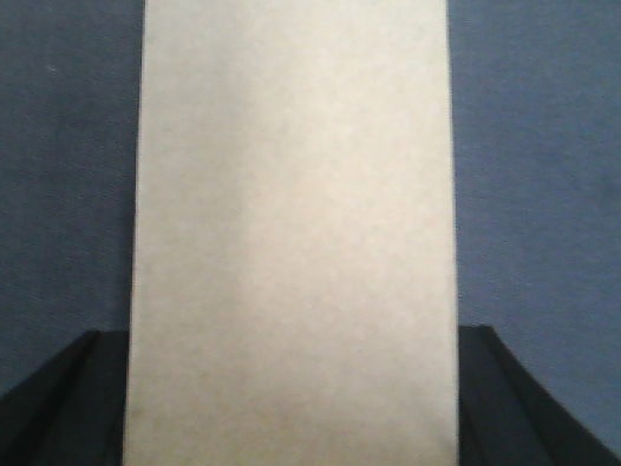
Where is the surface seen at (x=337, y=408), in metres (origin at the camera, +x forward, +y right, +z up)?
(0.088, 0.004, -0.026)

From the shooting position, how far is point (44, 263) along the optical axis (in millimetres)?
227

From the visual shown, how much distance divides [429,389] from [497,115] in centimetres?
21.9

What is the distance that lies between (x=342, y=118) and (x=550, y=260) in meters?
0.210

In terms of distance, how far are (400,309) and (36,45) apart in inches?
8.78

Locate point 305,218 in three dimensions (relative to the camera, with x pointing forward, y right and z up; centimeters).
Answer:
(9.3, -0.1, 0.2)

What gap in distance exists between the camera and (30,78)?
0.243 metres

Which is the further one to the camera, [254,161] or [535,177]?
[535,177]

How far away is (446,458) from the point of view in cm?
8.7

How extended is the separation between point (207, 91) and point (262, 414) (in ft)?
0.170

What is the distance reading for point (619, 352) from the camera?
0.276 metres

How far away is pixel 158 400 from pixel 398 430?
35mm

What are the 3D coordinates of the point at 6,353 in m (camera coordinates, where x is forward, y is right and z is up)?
(0.228, -0.120, -0.047)

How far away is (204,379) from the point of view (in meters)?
0.088

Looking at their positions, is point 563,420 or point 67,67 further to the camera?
point 67,67

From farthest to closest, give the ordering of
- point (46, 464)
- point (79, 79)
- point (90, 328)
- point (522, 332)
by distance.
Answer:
point (522, 332) → point (79, 79) → point (90, 328) → point (46, 464)

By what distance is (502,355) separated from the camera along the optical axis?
0.330 ft

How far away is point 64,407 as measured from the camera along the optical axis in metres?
0.086

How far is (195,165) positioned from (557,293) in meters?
0.226

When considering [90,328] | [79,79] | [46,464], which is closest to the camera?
[46,464]

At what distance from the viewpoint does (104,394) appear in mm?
88

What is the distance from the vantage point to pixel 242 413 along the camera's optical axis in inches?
3.42

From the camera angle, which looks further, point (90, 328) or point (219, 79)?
point (90, 328)
